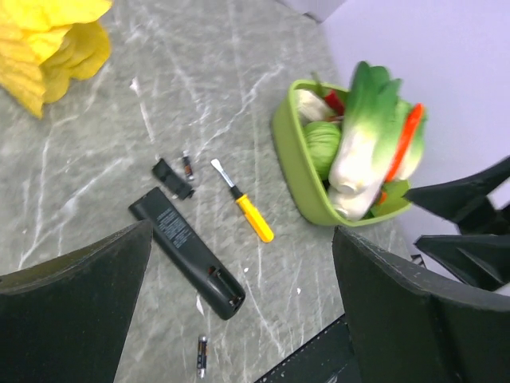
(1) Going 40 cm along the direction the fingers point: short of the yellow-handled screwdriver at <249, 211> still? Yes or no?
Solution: no
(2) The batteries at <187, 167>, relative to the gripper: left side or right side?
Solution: left
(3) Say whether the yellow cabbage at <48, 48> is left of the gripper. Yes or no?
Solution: yes
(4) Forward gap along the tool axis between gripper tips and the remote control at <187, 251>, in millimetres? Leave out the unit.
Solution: 102
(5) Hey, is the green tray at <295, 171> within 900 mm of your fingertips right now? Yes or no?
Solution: yes
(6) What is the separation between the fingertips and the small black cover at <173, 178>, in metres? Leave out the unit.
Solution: 0.280
